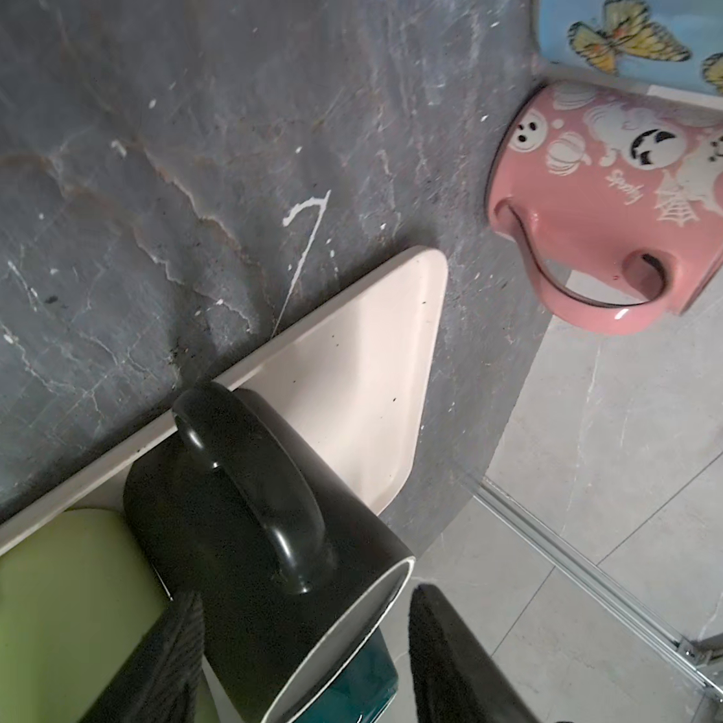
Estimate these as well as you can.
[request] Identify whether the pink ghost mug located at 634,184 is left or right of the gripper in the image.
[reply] For the pink ghost mug located at 634,184, it's right.
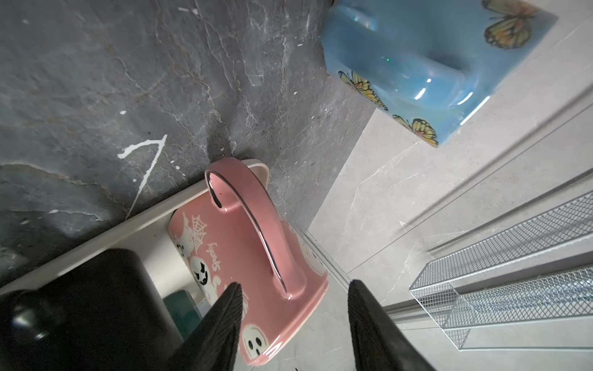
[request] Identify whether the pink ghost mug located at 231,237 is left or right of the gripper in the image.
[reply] For the pink ghost mug located at 231,237, it's left.
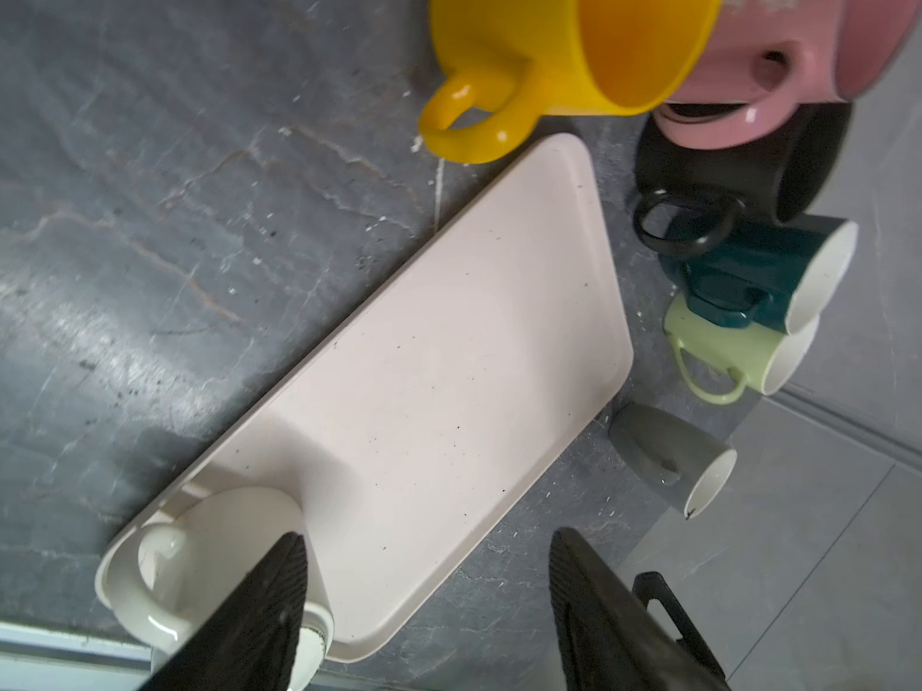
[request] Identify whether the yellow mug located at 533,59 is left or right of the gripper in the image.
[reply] For the yellow mug located at 533,59, it's right.
